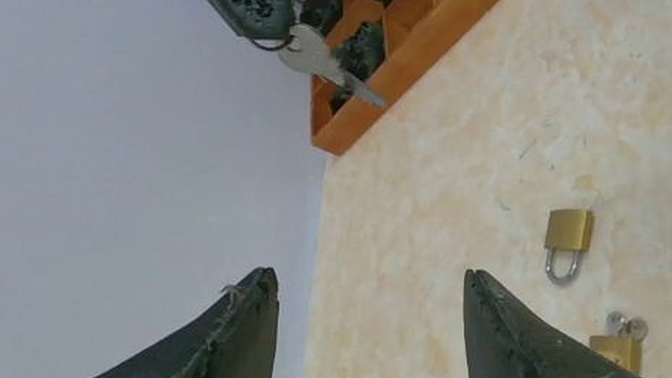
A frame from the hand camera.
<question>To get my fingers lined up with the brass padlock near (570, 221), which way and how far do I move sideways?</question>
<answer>right by 15.3 centimetres</answer>
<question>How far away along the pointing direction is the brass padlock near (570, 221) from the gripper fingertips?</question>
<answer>21.8 centimetres</answer>
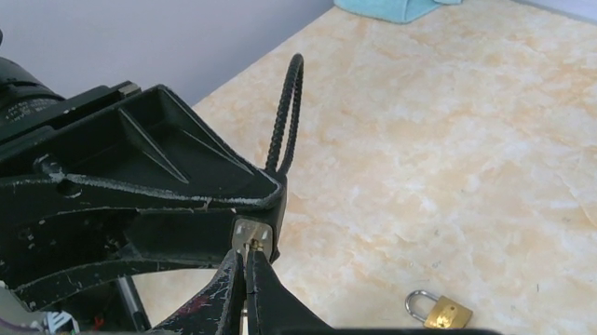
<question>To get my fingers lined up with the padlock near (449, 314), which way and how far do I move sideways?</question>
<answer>right by 18.6 centimetres</answer>
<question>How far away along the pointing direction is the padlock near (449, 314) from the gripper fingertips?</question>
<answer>8.5 centimetres</answer>
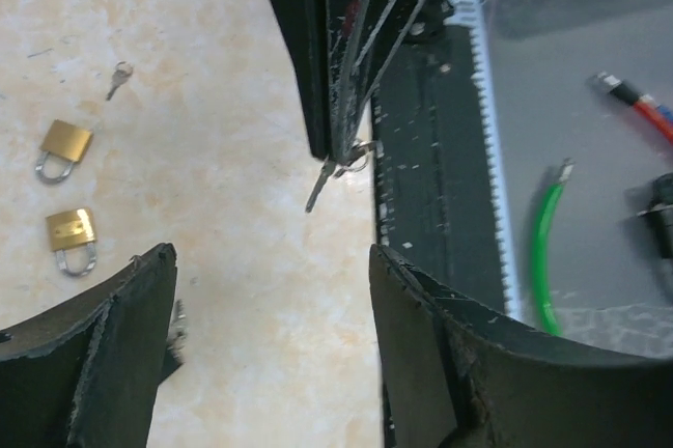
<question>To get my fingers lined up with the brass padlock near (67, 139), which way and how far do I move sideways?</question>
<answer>left by 18.6 centimetres</answer>
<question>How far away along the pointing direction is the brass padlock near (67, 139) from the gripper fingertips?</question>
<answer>22.2 centimetres</answer>
